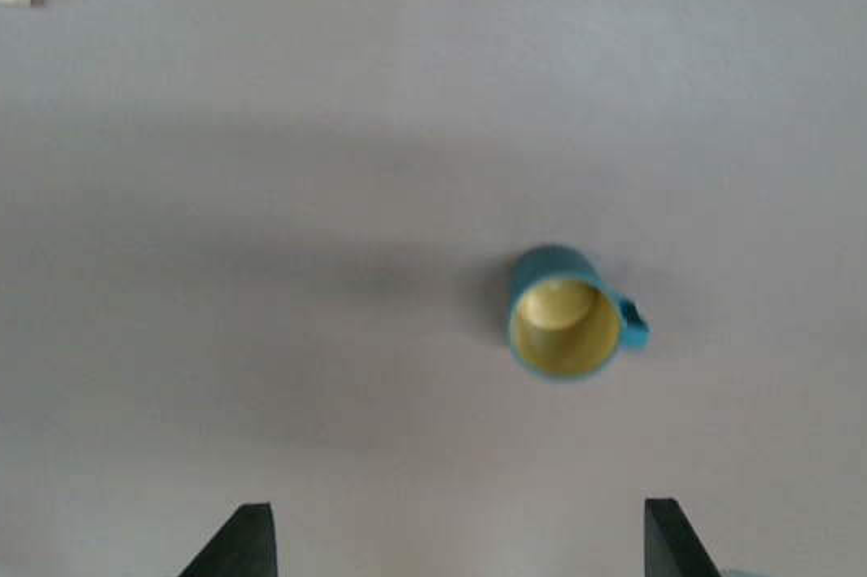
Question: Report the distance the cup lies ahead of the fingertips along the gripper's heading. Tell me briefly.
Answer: Still 0.361 meters.

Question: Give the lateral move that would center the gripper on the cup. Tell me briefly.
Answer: Should be 0.072 meters to the right.

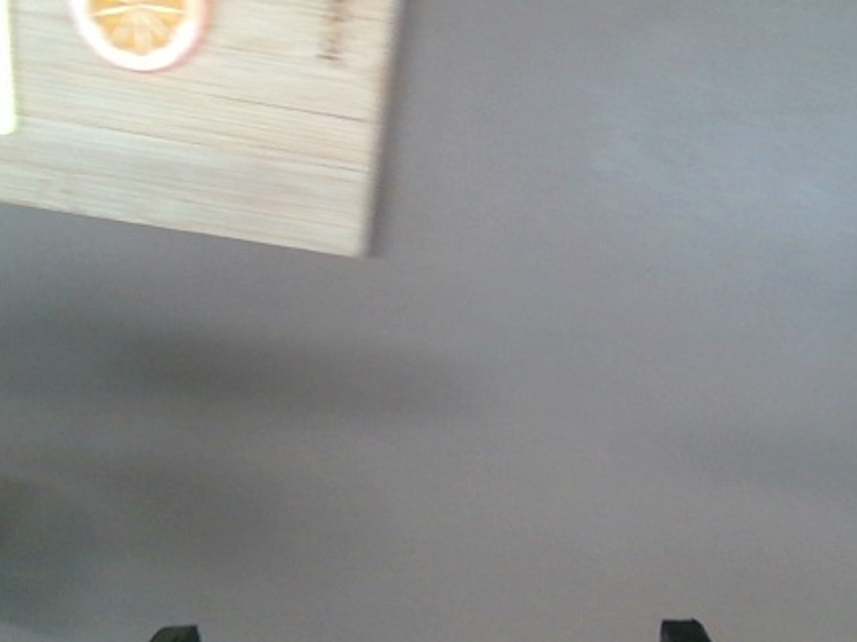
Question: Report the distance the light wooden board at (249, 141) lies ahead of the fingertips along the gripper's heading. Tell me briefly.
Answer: Still 0.214 meters.

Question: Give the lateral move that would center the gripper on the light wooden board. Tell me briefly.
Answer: Should be 0.096 meters to the left.

